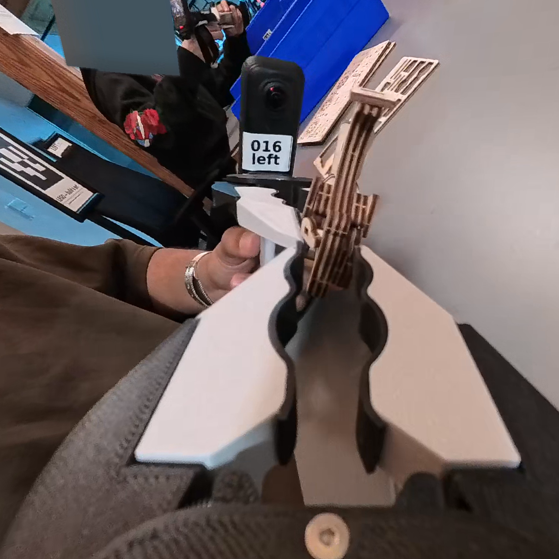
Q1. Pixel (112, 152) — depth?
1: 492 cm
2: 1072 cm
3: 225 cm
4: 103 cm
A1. 1

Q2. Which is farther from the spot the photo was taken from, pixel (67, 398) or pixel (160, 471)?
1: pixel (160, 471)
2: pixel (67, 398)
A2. 2

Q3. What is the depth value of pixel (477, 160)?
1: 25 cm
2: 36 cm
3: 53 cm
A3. 1

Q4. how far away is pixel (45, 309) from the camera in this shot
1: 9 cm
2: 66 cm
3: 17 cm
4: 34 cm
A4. 4

